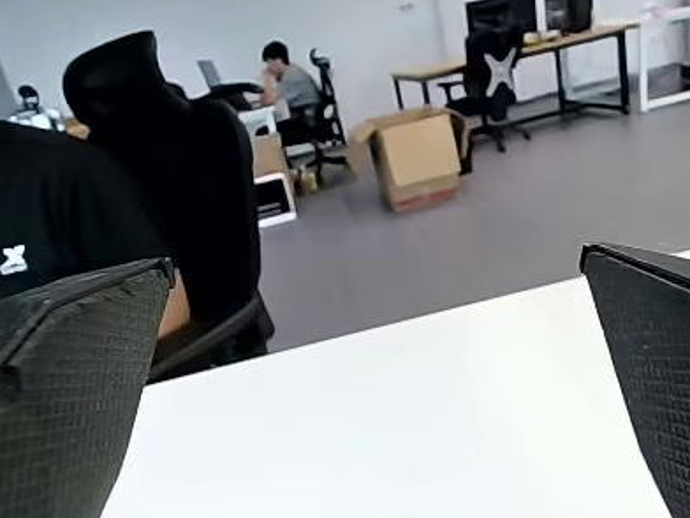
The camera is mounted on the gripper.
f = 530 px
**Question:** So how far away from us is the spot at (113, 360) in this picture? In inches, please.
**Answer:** 3.1 in

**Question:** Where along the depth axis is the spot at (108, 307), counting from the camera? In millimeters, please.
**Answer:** 78 mm

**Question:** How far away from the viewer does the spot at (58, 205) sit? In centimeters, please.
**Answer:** 77.4 cm

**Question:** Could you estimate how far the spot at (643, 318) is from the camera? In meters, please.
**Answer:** 0.081 m

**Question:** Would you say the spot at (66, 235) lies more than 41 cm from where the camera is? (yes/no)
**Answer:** yes

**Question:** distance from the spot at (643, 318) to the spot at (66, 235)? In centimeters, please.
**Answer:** 83.2 cm

